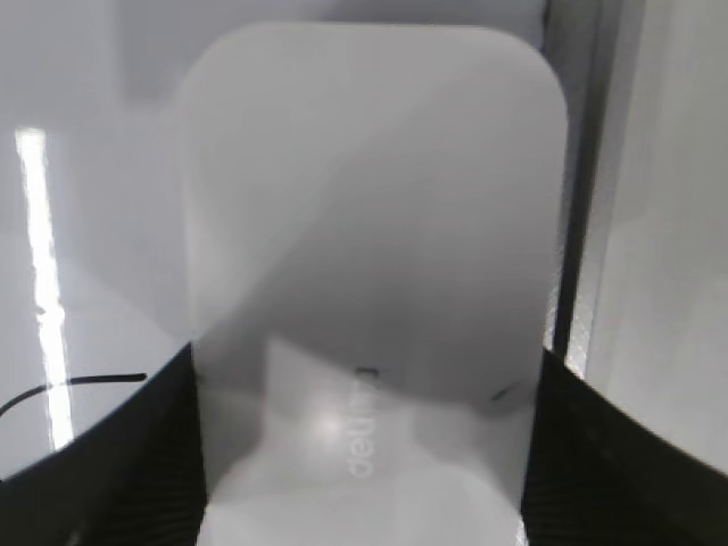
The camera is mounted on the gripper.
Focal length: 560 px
measured distance point column 215, row 486 to the eraser at pixel column 375, row 217 (cm): 6.0
nearer of point column 54, row 83 and point column 346, row 121: point column 346, row 121
measured depth of the eraser at pixel column 375, row 217 (cm): 9.0
point column 346, row 121–point column 406, row 470 distance (cm): 6.2
estimated depth of point column 348, row 109 (cm): 8.6
